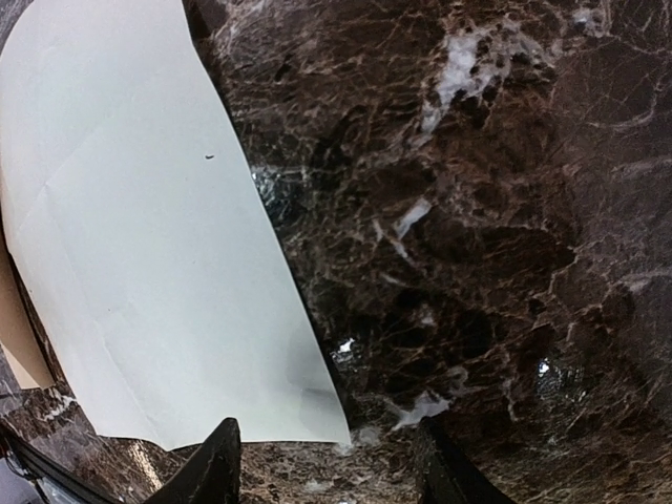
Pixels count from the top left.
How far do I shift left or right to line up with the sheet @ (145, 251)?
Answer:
6.6 cm to the left
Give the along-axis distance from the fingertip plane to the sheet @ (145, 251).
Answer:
About 4.6 cm
